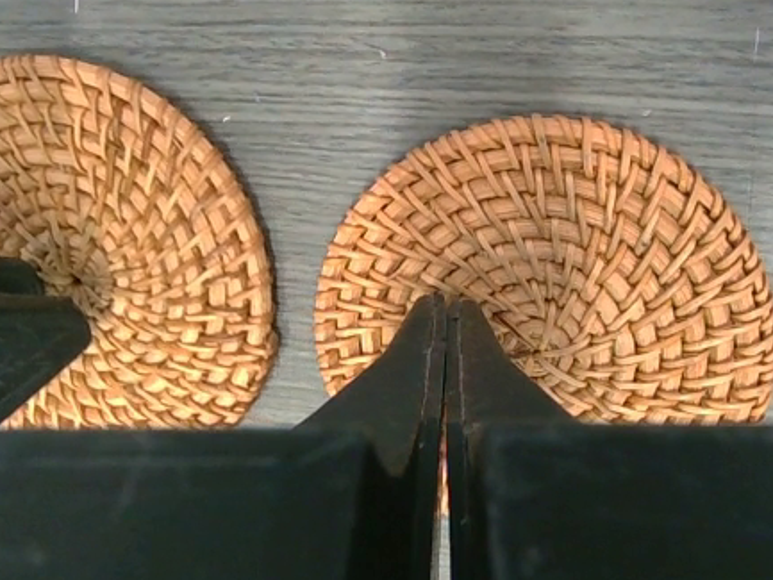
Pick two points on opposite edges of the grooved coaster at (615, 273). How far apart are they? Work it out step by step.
Real size ≈ 9.0 cm
Opposite edges: (333, 242), (768, 288)
Apparent size = √((768 − 333)² + (288 − 242)²) = 437 px
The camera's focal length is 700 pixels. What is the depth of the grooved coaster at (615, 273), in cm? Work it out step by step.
Depth = focal length × real size / apparent size = 700 × 9.0 / 437 = 14.4 cm
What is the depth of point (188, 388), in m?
0.169
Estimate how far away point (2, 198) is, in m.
0.167
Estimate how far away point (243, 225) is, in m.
0.156
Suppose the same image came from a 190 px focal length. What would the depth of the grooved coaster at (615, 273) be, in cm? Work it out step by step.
Depth = focal length × real size / apparent size = 190 × 9.0 / 437 = 3.9 cm
